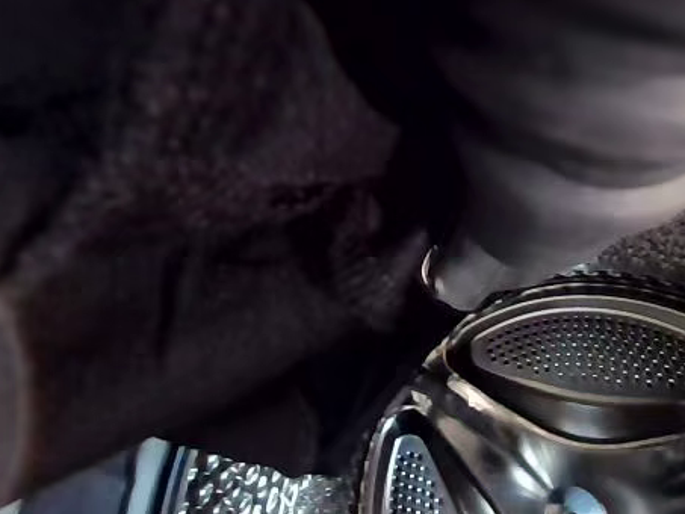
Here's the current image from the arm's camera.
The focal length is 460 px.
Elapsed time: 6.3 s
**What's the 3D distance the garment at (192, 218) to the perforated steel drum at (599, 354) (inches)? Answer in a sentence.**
The estimated distance from the perforated steel drum at (599, 354) to the garment at (192, 218) is 22.4 in.

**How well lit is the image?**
Mostly dark, with bright reflections on the metal.

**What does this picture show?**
A close view inside a shiny perforated metal drum, with dark fabric filling much of the left and a paler, greyish folded shape at the upper right.

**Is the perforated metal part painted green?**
No, it's bare silver metal.

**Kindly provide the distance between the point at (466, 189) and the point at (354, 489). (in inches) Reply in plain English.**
Straight-line distance, the point at (466, 189) to the point at (354, 489): 19.9 in.

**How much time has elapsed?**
6.3 s

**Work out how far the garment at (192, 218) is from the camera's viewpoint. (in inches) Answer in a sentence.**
The range from the camera to the garment at (192, 218) is 2.4 in.

